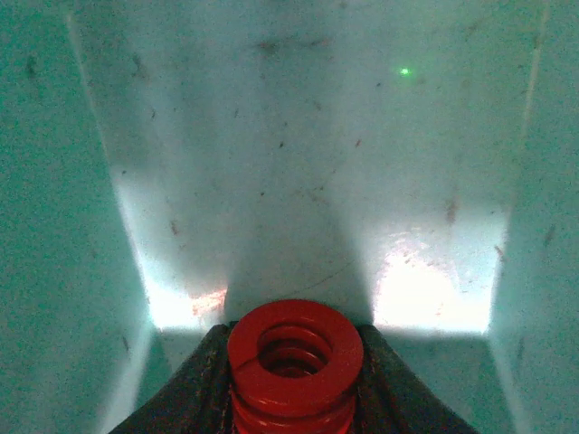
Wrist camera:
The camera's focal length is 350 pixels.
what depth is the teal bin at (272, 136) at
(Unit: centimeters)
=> 7.4 cm
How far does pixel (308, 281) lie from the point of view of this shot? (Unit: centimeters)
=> 8.9 cm
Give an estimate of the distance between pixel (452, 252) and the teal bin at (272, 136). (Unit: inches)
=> 1.9 in
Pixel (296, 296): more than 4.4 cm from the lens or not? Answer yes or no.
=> Yes
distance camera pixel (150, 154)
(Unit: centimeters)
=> 7.8 cm
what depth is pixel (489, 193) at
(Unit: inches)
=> 3.0 in
